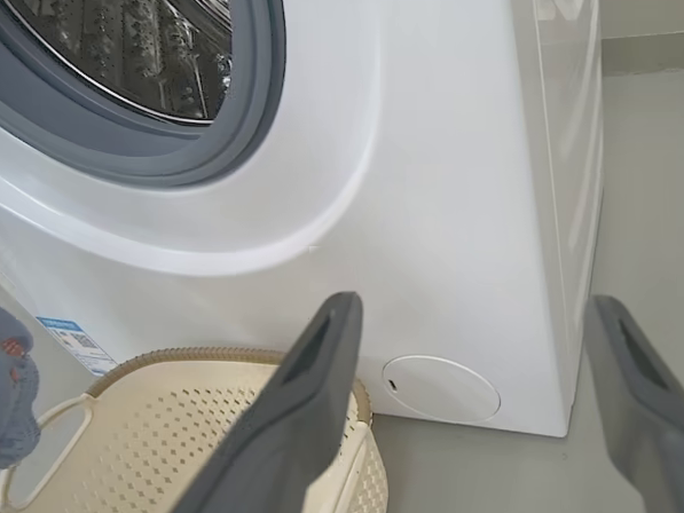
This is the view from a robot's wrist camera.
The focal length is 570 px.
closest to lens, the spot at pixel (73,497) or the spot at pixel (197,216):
The spot at pixel (197,216)
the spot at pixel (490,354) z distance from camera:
42 centimetres
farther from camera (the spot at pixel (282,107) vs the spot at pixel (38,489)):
The spot at pixel (38,489)
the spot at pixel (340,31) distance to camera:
30 centimetres
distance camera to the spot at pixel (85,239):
52 centimetres
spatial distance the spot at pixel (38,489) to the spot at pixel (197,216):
26 centimetres
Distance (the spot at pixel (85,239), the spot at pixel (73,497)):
22 centimetres
